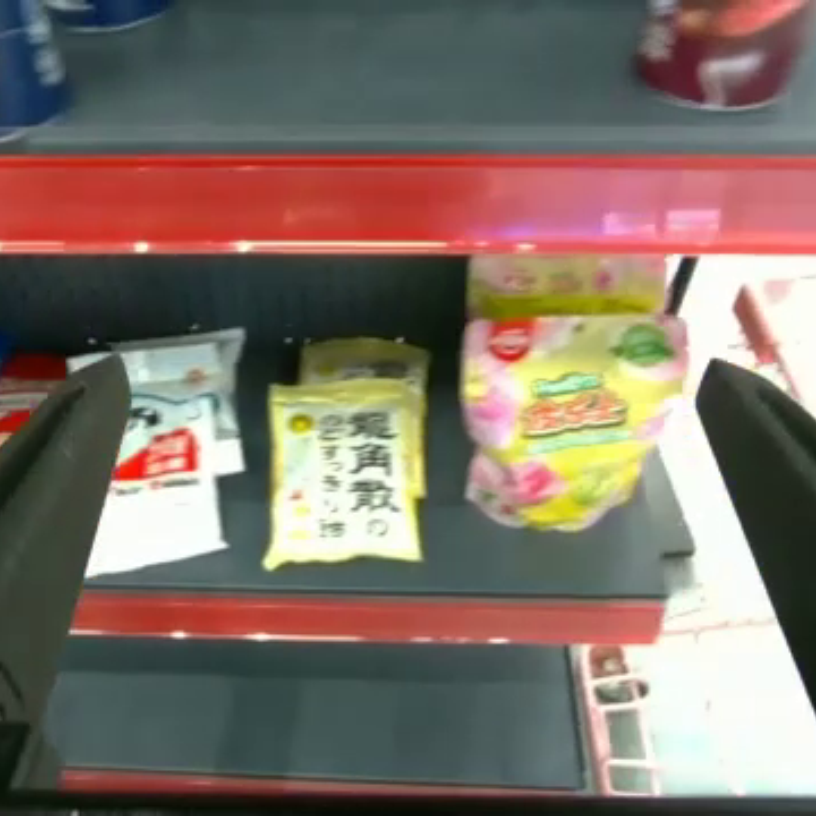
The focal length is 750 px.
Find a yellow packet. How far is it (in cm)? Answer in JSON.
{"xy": [345, 463], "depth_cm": 67.5}
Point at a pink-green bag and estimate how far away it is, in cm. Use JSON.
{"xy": [561, 409], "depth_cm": 57.4}
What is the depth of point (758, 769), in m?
0.967
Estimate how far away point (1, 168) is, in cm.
30.9
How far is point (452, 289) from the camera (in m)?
0.742
